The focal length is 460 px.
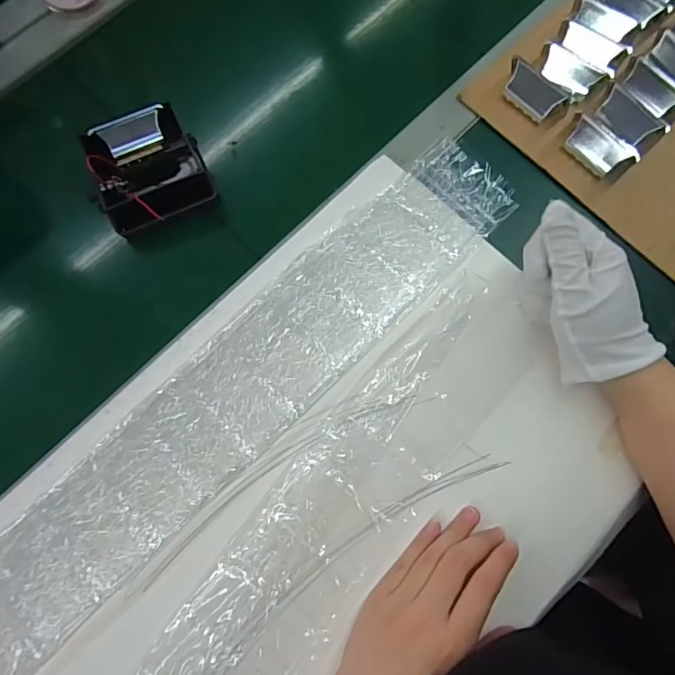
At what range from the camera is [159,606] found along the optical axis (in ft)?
1.106

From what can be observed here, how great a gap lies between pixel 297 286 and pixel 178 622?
26.6cm

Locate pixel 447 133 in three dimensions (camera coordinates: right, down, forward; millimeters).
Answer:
(102, -189, 423)

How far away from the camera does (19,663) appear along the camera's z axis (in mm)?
325

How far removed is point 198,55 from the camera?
69.3 centimetres

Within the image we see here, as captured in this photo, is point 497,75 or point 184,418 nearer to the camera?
point 184,418

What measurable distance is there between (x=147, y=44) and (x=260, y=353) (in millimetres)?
502

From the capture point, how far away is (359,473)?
1.166ft

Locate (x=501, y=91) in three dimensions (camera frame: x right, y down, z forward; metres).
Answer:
(0.152, -0.228, 0.425)

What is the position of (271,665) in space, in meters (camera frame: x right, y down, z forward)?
(-0.047, 0.236, 0.329)

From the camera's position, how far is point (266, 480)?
0.351m

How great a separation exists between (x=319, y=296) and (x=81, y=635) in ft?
0.989

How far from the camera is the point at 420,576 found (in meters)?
0.314

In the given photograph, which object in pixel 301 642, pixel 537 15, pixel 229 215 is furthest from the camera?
pixel 229 215

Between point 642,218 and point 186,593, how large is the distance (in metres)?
0.488

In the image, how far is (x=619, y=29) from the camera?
421 millimetres

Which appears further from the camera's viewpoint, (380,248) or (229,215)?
(229,215)

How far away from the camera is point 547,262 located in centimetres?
31.6

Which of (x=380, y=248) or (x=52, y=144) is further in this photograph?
(x=52, y=144)

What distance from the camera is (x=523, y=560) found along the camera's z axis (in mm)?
337

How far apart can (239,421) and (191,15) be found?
1.993 feet

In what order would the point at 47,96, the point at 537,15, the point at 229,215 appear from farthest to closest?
the point at 229,215 → the point at 47,96 → the point at 537,15

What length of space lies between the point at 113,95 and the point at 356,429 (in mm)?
542
